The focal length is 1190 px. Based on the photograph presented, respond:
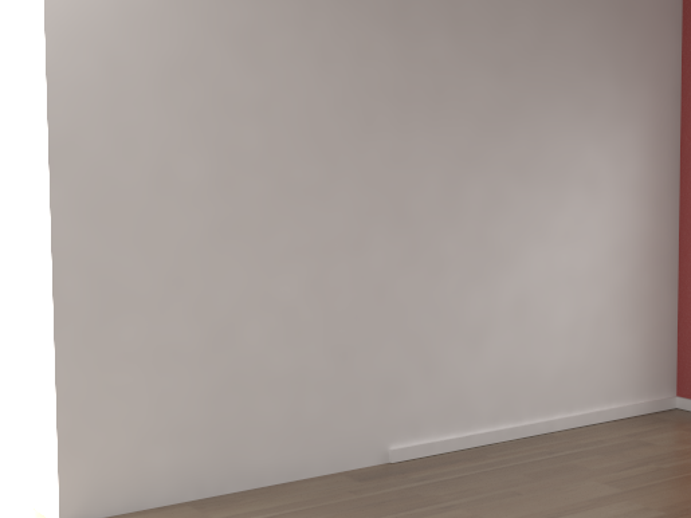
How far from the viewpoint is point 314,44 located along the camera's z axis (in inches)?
196

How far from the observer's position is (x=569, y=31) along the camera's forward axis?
5.75 meters

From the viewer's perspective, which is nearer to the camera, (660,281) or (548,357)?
(548,357)

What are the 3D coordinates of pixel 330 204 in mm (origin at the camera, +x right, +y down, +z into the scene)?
(-61, -231, 5080)

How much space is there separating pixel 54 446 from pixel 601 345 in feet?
9.29

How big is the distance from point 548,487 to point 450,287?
1.06 meters

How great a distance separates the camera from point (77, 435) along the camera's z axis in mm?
4551

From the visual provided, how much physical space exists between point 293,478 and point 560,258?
1.75m

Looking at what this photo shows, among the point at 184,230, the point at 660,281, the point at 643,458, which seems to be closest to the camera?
the point at 184,230

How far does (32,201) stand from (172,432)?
1043mm

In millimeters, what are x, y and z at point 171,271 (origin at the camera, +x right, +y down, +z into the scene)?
(-678, 50, 4709)

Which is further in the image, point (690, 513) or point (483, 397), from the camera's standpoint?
point (483, 397)

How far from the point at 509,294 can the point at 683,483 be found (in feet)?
4.10

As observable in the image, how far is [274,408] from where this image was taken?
16.4 feet

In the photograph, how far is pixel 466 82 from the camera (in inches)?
214

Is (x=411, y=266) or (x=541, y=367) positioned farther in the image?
(x=541, y=367)

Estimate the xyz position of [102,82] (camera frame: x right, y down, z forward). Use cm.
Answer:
(-90, -66, 451)

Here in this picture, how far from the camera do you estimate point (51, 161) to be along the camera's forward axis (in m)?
4.42

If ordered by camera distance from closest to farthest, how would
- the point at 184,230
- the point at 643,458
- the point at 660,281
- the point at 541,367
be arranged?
1. the point at 184,230
2. the point at 643,458
3. the point at 541,367
4. the point at 660,281

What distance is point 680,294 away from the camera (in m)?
6.29

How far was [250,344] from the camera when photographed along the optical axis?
4.92 metres

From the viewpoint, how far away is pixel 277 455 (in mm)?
5027

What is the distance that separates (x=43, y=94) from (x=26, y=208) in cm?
48
